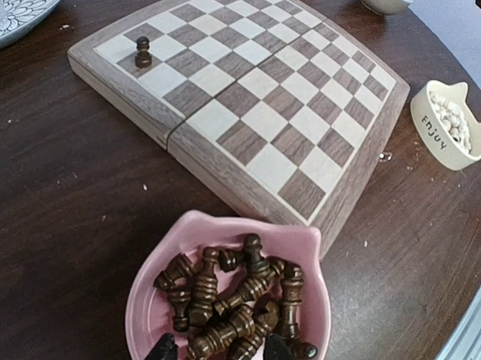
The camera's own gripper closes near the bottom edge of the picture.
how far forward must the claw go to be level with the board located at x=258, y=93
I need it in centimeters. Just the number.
18.7

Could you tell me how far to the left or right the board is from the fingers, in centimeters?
3.1 right

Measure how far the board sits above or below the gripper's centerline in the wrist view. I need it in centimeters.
7.4 up

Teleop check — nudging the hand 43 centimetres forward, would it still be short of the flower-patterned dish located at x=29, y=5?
no

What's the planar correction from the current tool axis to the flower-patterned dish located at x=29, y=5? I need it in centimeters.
25.3 left / 21.4 up

